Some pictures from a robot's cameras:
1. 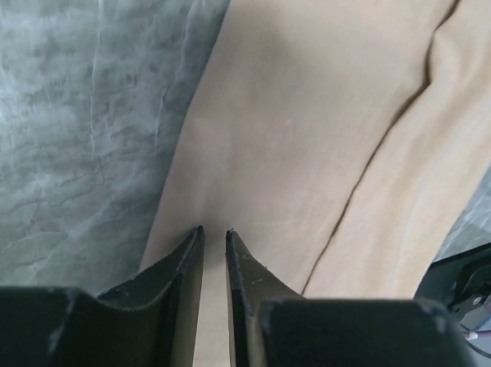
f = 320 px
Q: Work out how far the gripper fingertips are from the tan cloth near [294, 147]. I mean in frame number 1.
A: 5.6 cm
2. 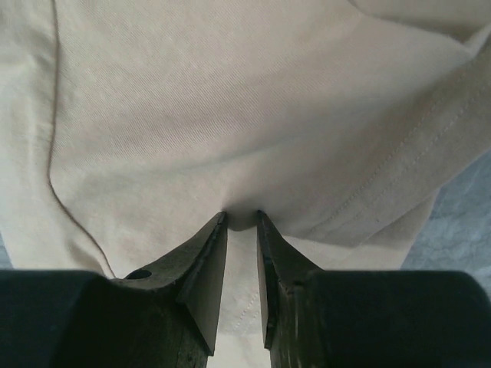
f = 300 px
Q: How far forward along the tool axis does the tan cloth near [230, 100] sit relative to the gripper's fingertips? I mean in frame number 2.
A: 2.1 cm
